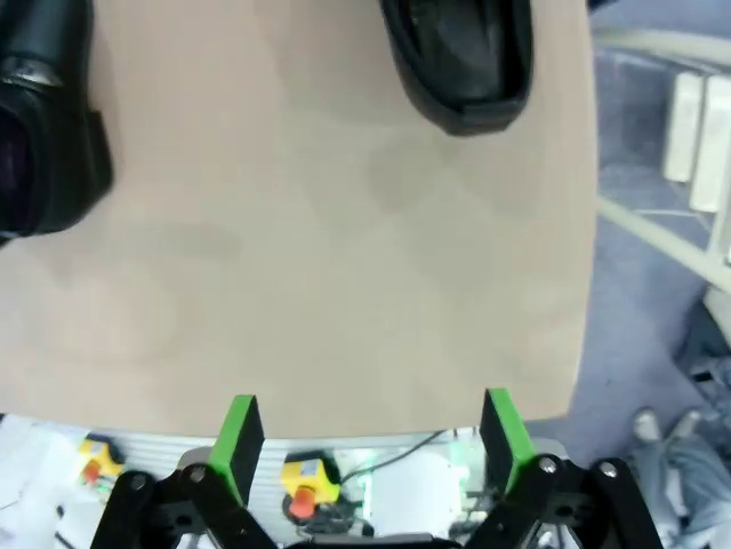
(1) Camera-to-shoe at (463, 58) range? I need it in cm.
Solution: about 15.9 centimeters
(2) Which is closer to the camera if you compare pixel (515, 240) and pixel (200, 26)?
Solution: pixel (200, 26)
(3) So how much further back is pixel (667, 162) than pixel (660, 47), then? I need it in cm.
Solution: about 34.7 centimeters
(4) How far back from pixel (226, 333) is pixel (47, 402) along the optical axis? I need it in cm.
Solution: about 10.9 centimeters
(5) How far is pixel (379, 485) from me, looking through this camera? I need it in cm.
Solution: about 59.6 centimeters
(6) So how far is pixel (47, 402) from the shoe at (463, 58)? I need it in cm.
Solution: about 65.7 centimeters
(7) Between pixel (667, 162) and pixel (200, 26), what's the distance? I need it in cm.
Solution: about 113.9 centimeters
